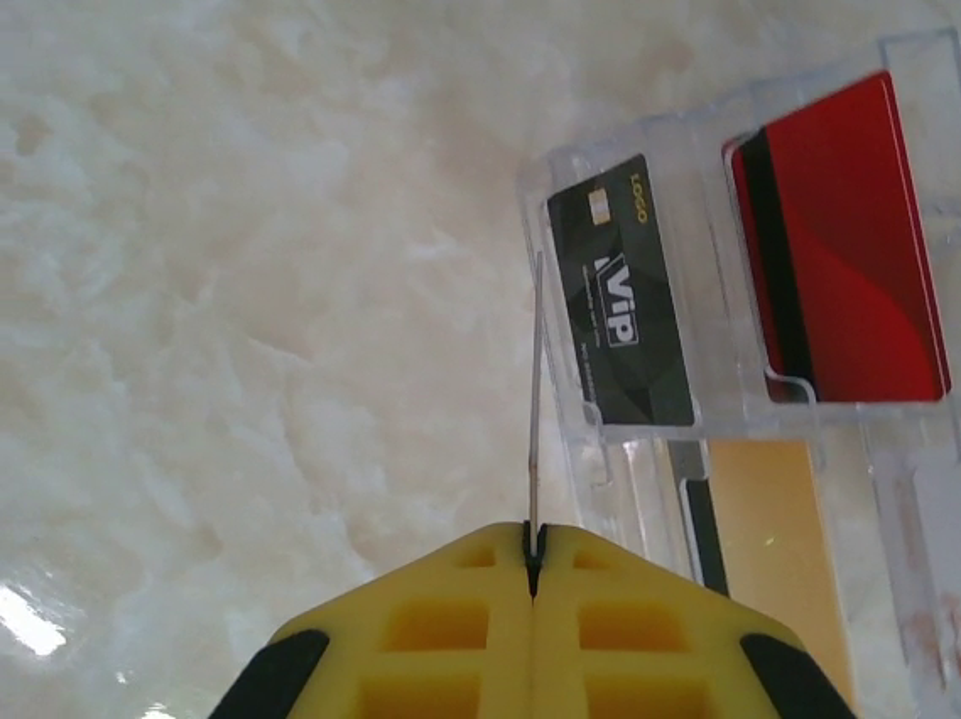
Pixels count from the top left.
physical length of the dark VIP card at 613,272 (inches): 3.3
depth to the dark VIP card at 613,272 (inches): 8.7
